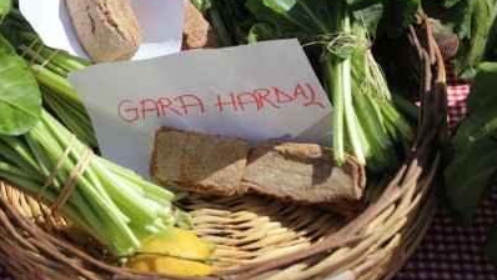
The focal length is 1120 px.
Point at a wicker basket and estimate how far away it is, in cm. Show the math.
Position in the image: (239, 233)
Edge pixels: (14, 274), (433, 199)
Size in the image = √((433 − 14)² + (274 − 199)²) = 426 px
Actual size ≈ 39.9 cm
Depth = focal length × actual size / size in the image = 1120 × 39.9 / 426 = 104.9 cm
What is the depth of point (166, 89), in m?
1.135
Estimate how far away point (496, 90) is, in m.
1.029
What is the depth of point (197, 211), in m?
1.142
